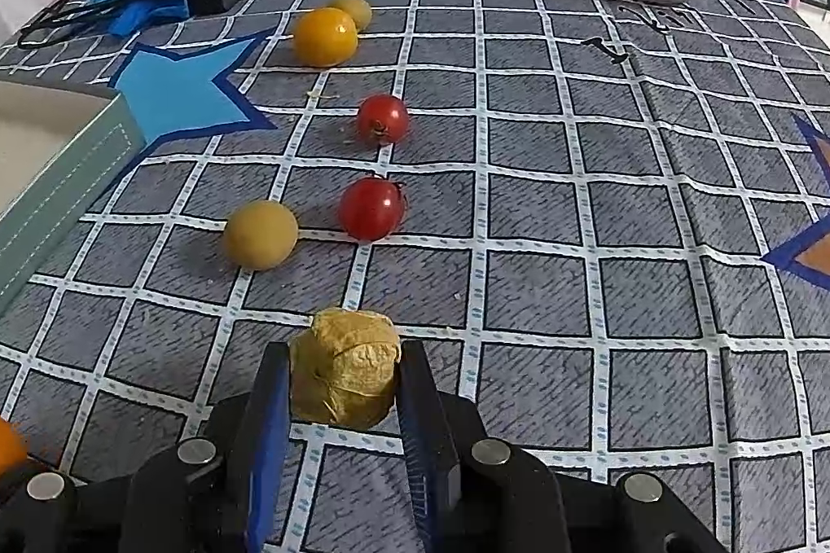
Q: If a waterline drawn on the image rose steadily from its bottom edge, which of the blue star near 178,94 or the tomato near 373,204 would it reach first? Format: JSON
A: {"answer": "the tomato"}
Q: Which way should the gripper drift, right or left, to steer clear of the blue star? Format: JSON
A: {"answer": "right"}
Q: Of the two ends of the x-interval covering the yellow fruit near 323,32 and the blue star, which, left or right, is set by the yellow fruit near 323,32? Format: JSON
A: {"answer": "right"}
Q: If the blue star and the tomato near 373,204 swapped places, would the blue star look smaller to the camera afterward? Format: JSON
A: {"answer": "no"}
